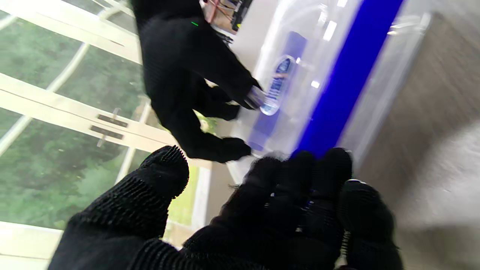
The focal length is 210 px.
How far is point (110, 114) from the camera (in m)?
0.511
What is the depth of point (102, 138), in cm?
46.9
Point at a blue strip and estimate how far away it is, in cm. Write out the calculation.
Pixel: (357, 50)
Endpoints: (333, 67), (365, 81)
Span in the image = √((365 − 333)² + (81 − 67)²) = 35 px
True span ≈ 2.1 cm
Distance from the camera = focal length × true span / span in the image = 210 × 2.1 / 35 = 12.6 cm
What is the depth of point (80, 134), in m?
0.448
